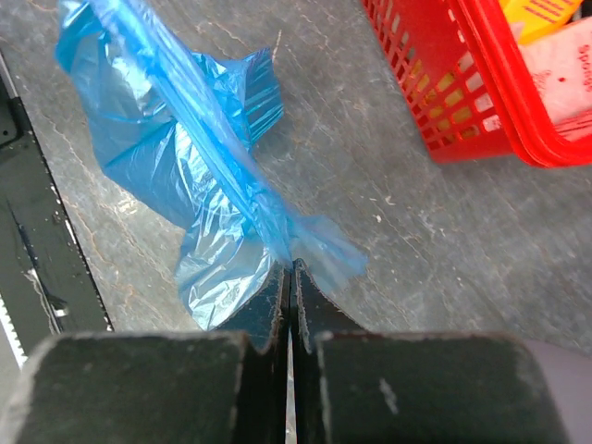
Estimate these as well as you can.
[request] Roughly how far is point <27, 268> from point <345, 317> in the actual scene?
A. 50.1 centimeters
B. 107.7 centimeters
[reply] A.
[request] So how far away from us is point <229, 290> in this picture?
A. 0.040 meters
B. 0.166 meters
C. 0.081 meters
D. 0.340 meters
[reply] B.
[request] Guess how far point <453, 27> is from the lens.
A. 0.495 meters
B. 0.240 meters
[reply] B.
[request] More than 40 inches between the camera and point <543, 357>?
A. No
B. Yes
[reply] A.
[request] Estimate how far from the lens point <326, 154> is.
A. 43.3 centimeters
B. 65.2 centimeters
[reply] A.
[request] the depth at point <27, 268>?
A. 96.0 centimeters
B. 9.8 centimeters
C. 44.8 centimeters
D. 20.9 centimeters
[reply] C.
